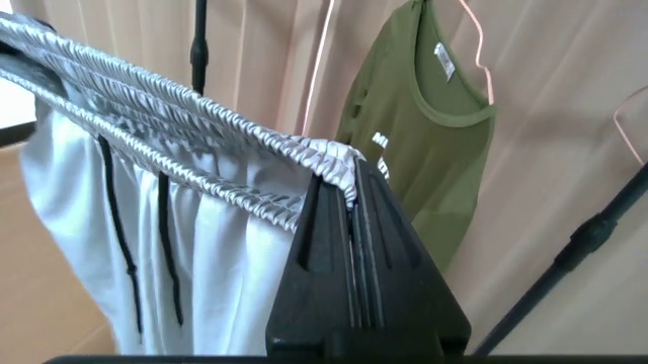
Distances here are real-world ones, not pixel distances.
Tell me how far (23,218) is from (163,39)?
87.0 cm

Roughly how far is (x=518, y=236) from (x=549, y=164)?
0.210 metres

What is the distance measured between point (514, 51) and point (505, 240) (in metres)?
0.462

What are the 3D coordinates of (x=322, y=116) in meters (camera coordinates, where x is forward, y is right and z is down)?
(0.811, 0.003, -0.158)

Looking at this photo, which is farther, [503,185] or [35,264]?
[35,264]

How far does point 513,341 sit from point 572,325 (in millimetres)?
134

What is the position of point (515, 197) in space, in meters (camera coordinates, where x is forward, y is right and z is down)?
(0.757, 0.451, 0.039)

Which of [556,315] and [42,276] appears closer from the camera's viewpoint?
[556,315]

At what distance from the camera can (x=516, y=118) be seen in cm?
67.3

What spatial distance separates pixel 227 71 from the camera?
842mm

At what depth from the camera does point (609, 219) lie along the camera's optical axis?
1.353 feet

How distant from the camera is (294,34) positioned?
0.745 m

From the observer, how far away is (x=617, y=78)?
58.0 centimetres

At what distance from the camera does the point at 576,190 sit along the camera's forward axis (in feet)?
2.361

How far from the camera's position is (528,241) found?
2.685ft

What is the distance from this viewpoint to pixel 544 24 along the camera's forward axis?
1.884 feet

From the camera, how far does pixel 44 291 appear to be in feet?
3.195

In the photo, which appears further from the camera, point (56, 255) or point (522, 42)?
point (56, 255)

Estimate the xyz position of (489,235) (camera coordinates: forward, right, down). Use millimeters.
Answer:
(831, 427, 138)

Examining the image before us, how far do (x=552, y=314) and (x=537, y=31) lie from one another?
56.4 centimetres

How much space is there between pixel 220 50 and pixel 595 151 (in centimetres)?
87.5
